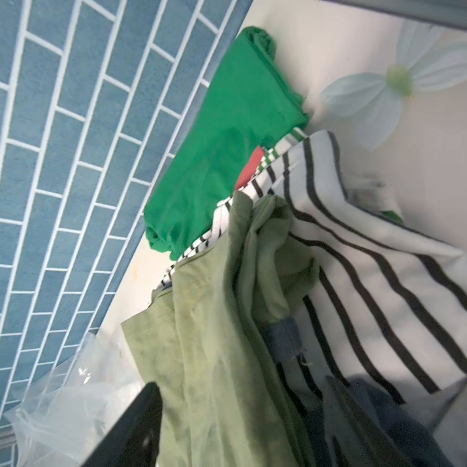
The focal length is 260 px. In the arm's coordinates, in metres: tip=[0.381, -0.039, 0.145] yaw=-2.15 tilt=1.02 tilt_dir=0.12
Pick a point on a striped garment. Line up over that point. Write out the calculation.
Striped garment: at (404, 320)
Going straight down, the gripper lands at: (240, 389)
Offset right in the image ≈ 0.031 m
Offset up in the image ≈ 0.022 m
Image right, in the arm's axes = (cos(yaw), sin(yaw)) = (cos(-2.15), sin(-2.15)) = (-0.547, -0.837)
Image up, in the arm's axes = (-sin(yaw), cos(yaw)) = (0.837, -0.547)
Move = offset right × image right + offset up × image up = 0.031 × (-0.547, -0.837) + 0.022 × (0.837, -0.547) = (0.001, -0.038) m
New position = tip + move = (0.381, -0.039) + (0.001, -0.038) = (0.382, -0.077) m
Distance to move = √(0.001² + (-0.038)²) = 0.038 m
Lined up already (within 0.02 m)? 0.038 ≥ 0.02, so no
